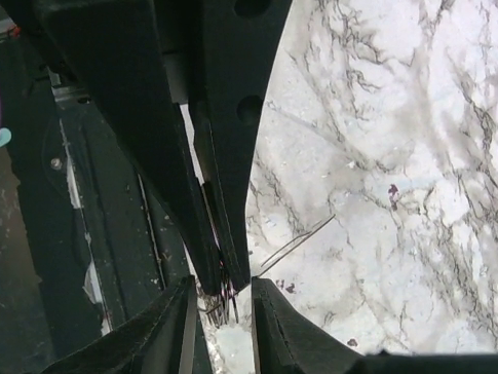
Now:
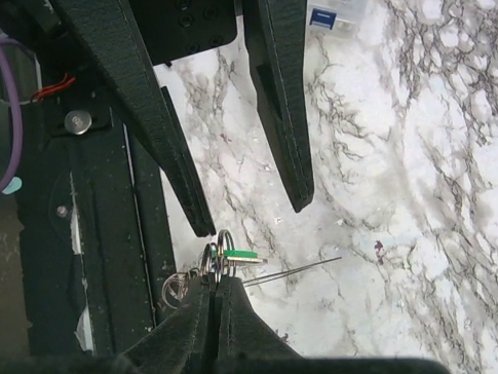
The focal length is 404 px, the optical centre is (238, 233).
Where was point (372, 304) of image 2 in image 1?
[382, 252]
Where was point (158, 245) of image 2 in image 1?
hidden
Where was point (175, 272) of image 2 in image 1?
hidden
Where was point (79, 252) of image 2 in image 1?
[79, 206]
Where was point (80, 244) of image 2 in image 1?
[79, 197]
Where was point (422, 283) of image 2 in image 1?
[438, 229]
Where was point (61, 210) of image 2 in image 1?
[55, 162]
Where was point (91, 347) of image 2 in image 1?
[101, 300]
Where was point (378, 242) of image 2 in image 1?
[393, 186]
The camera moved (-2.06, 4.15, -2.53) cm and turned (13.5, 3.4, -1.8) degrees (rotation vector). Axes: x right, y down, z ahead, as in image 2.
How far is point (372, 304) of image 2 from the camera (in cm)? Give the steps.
In image 1: (382, 252)
Lens distortion: small
Corrected for the turn = (382, 252) rotated by (-13.5, -3.4, 1.8) degrees = (358, 353)
Parallax in y = 353 - 304 = 49 px
Pixels from centre = 353 - 233 = 120 px
Depth = (focal length * move down - pixels from centre * move ahead) / parallax = (404 * 4.15 - 120 * (-2.53)) / 49 = (1676.6 - (-303.6)) / 49 = 1980.2 / 49 = 40.4 cm
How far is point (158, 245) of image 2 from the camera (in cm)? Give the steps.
In image 1: hidden, so can't triangulate
Estimated depth: about 42.0 cm
